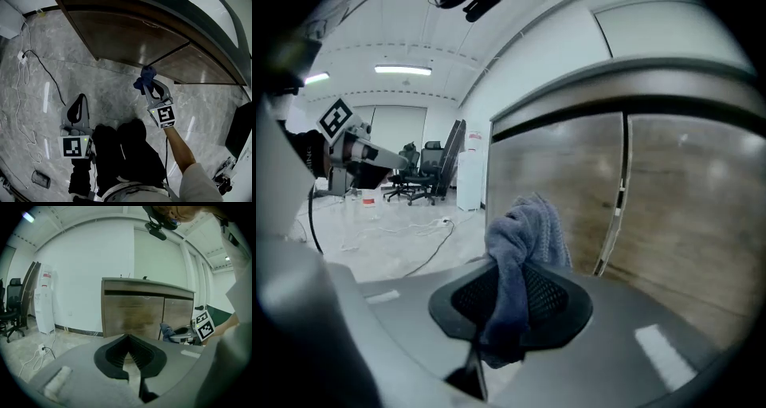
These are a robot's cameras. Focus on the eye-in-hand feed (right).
Depth estimate for the cloth located at column 523, row 238, please.
A) 0.101 m
B) 0.216 m
Answer:
A)
At what distance from the camera does the spot at column 449, row 102 appear?
A) 4.291 m
B) 2.581 m
C) 1.553 m
Answer:
B)
Is the spot at column 533, row 249 farther from the camera than the spot at column 599, row 249, or is it the other way around?
A) the spot at column 533, row 249
B) the spot at column 599, row 249
Answer:
B)
What's the camera-distance offset of the spot at column 412, row 186 beyond the spot at column 507, row 118?
A) 3.932 m
B) 2.062 m
C) 7.499 m
Answer:
B)
What is the distance between the camera and the spot at column 470, row 109?
A) 2.208 m
B) 8.588 m
C) 1.119 m
D) 4.354 m
Answer:
A)
Checking: how far is the spot at column 585, row 126 from my camera right now?
A) 0.155 m
B) 0.108 m
Answer:
A)
